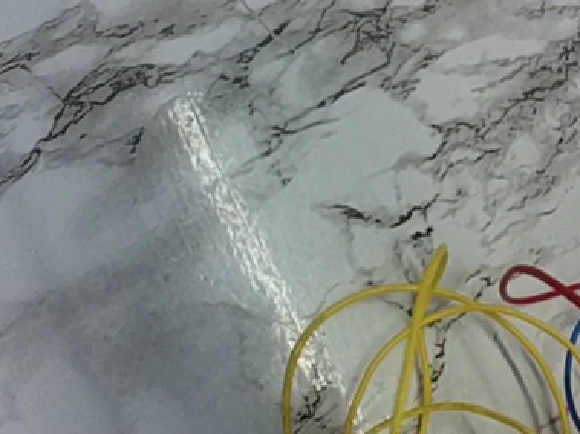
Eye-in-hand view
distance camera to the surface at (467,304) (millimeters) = 137
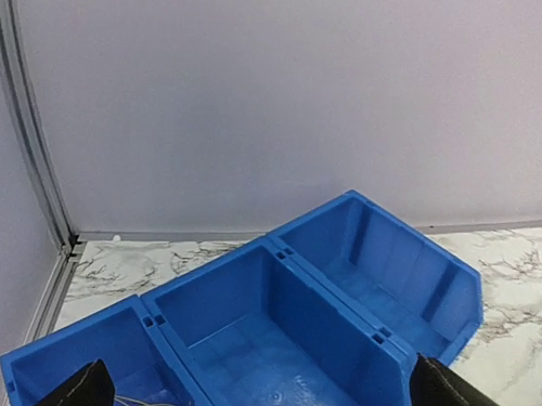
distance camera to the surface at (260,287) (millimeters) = 431
